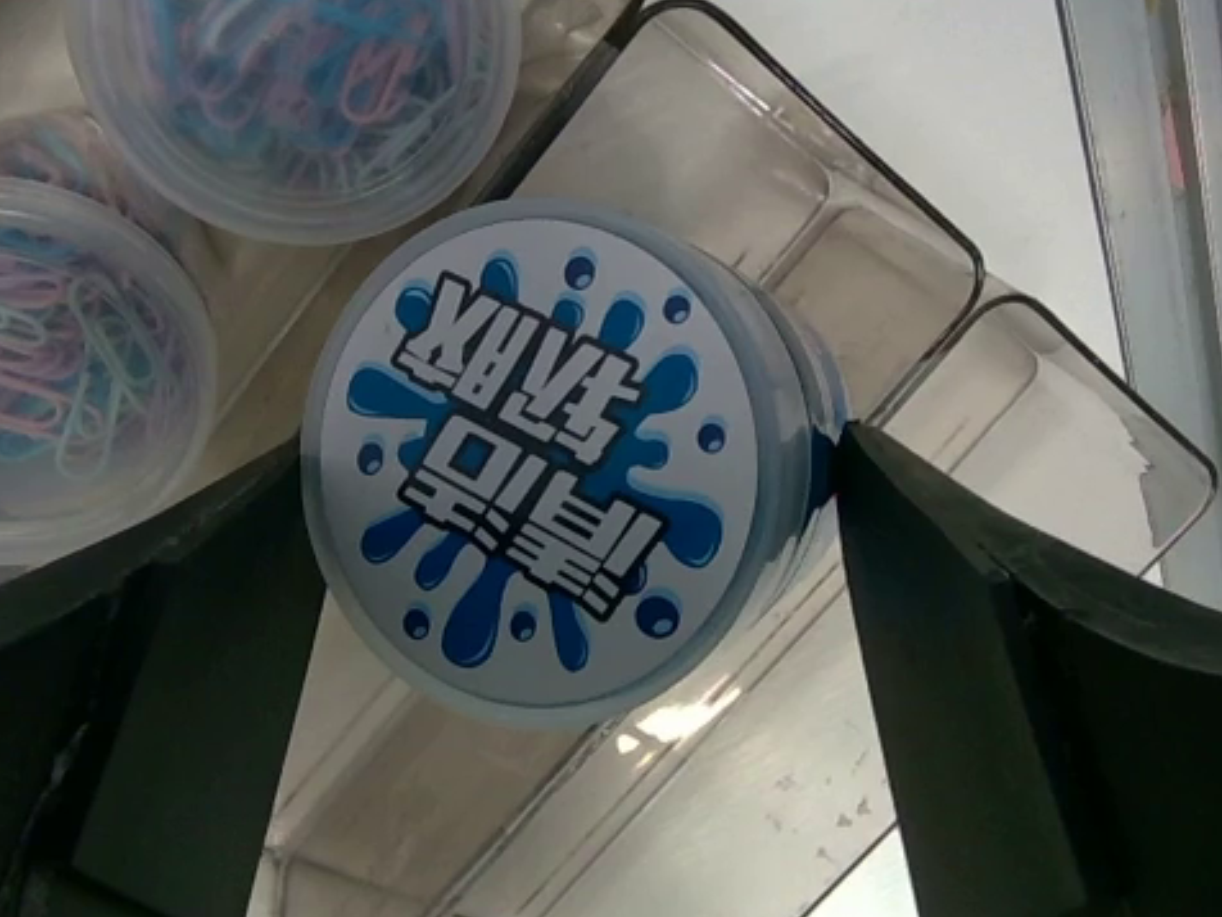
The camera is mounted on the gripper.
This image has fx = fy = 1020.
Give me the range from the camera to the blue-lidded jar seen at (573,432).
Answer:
0.121 m.
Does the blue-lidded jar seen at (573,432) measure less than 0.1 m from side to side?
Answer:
Yes.
